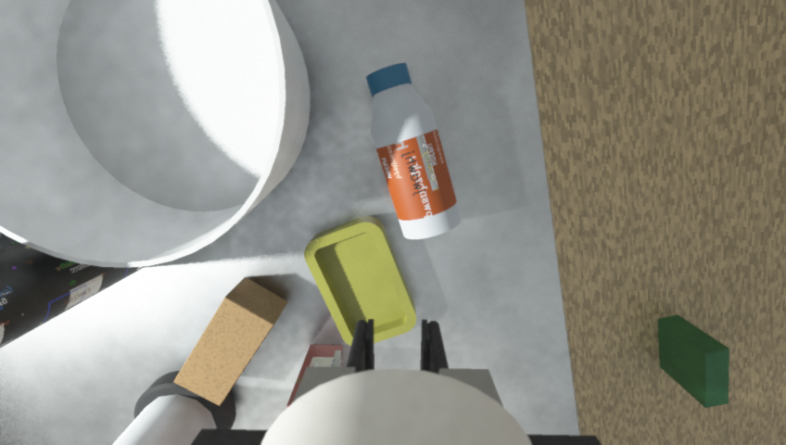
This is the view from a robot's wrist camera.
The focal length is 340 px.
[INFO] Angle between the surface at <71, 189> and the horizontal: 84°
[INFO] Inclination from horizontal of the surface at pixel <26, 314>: 90°
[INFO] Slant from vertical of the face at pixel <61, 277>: 0°
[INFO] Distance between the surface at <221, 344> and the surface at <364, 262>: 13.4 centimeters
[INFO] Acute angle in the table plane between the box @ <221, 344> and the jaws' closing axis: 56°
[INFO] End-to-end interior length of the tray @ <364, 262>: 9.0 centimeters
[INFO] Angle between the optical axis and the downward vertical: 16°
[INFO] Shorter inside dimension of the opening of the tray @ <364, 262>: 5.1 centimeters
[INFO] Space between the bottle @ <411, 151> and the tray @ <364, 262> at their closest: 1.6 centimeters
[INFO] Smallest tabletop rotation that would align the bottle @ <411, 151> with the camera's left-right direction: 73°
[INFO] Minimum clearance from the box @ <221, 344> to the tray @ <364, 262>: 3.9 centimeters
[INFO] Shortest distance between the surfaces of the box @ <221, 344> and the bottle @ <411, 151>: 12.6 centimeters
